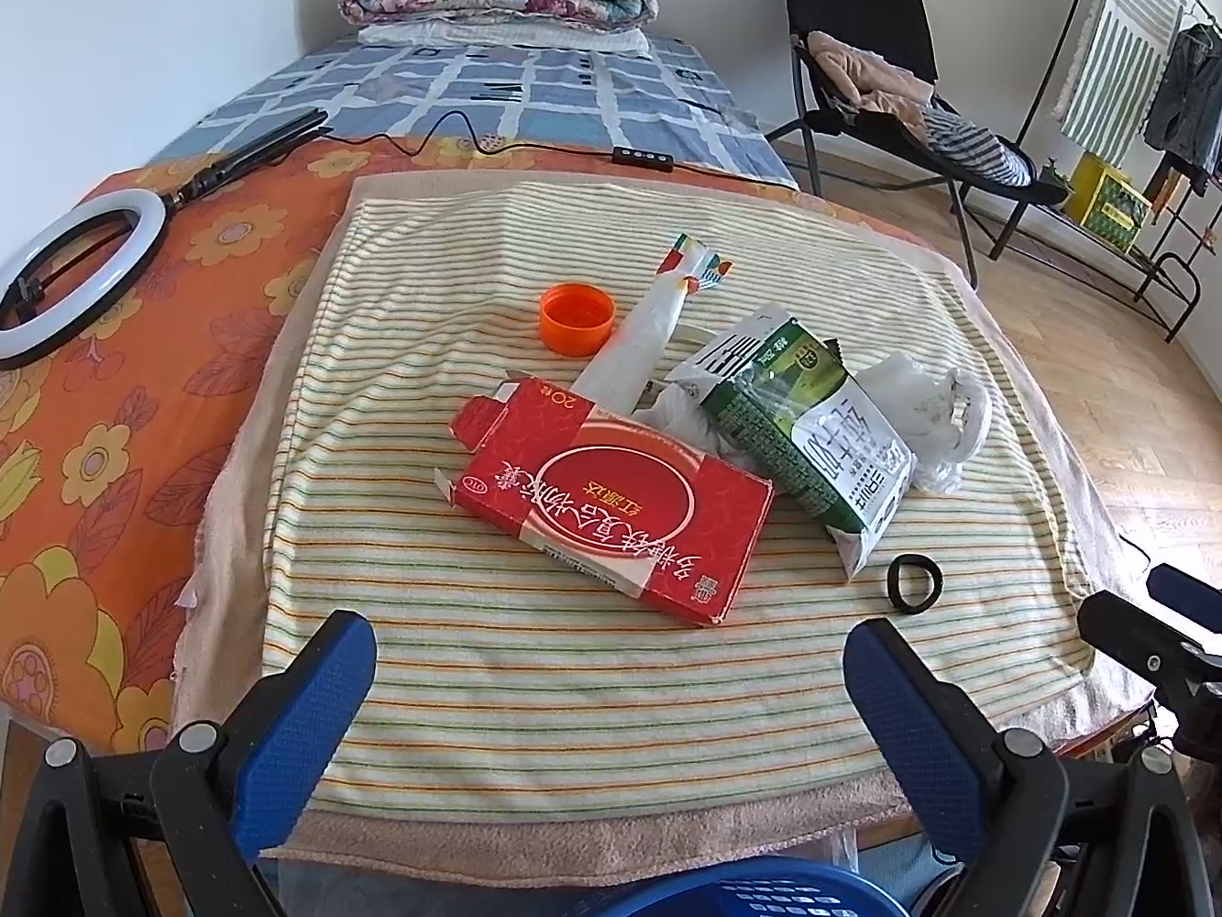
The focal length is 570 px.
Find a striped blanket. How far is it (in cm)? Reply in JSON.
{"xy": [533, 692], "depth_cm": 22.3}
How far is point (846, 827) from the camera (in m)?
0.208
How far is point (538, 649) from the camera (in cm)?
23.4
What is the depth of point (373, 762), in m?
0.190
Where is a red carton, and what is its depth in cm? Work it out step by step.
Location: (629, 506)
Endpoints: (451, 426), (747, 561)
Apparent size = √((747 - 451)² + (561 - 426)²) = 325 px
Actual size ≈ 15.3 cm
Distance from the camera = focal length · actual size / apparent size = 570 · 15.3 / 325 = 26.8 cm
